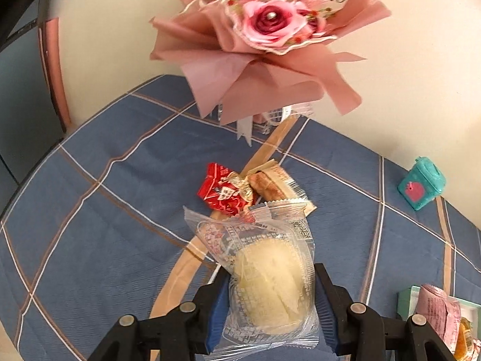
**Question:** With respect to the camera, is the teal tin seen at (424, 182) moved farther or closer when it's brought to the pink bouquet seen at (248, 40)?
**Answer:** Closer

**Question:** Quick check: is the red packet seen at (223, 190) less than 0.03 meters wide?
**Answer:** No

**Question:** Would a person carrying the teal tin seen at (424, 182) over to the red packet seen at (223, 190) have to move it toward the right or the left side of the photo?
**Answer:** Left

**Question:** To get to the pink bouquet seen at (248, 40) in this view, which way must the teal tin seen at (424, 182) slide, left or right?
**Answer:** Left

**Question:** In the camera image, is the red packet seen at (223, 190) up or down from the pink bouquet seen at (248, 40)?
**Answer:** Down

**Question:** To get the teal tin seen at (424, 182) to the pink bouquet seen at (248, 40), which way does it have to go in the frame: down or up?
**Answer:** Up

